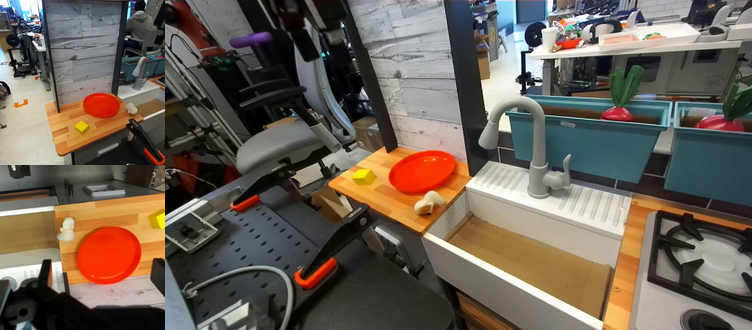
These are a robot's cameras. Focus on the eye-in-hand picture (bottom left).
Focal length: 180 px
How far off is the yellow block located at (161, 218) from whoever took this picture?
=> Approx. 0.475m.
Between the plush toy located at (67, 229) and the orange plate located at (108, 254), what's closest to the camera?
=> The plush toy.
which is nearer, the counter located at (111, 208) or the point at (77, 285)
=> The counter located at (111, 208).
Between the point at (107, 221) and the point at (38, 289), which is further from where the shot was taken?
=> The point at (107, 221).
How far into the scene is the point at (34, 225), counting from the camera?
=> Approx. 0.572m.
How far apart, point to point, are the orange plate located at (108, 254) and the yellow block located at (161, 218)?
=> Approx. 0.165m.
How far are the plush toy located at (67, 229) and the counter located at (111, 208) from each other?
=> Approx. 0.133m.
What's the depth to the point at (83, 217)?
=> Approx. 0.487m.
